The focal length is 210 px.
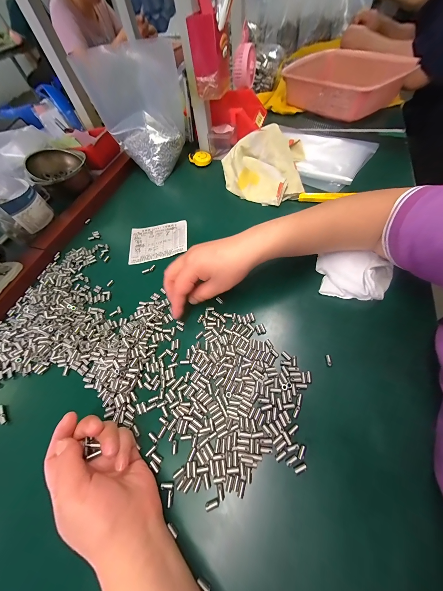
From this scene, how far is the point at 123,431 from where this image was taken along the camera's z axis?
21.2 cm

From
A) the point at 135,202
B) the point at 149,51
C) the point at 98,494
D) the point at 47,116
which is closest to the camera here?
the point at 98,494

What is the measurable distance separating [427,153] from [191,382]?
3.604 feet

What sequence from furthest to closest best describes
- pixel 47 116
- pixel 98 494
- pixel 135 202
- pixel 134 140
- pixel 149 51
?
pixel 47 116 → pixel 135 202 → pixel 134 140 → pixel 149 51 → pixel 98 494

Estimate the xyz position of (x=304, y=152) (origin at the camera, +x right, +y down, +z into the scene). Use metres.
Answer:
(0.180, -0.311, 0.446)

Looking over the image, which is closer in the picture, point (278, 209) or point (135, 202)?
point (278, 209)

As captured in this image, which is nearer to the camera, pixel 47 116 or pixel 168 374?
pixel 168 374

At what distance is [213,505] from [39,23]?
2.742ft

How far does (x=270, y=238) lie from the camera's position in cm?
23.3

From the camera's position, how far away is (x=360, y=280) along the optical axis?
27.9 cm

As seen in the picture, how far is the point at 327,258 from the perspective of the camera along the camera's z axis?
0.991ft

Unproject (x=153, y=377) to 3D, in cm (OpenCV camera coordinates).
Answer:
(-8.7, 10.5, 26.1)

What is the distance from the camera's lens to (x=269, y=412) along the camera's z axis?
0.748 ft

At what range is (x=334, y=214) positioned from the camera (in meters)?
0.251

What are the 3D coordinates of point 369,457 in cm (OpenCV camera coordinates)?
(14.8, 16.2, 20.6)

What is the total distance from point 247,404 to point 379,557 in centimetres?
15.6

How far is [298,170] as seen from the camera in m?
0.431

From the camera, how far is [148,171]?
482mm

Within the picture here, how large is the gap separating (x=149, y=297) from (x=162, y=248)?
0.347 ft

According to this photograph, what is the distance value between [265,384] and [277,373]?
0.061 ft

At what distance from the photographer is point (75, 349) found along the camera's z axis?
0.286 metres

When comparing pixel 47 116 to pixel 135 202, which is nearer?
pixel 135 202

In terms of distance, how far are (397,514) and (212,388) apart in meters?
0.195
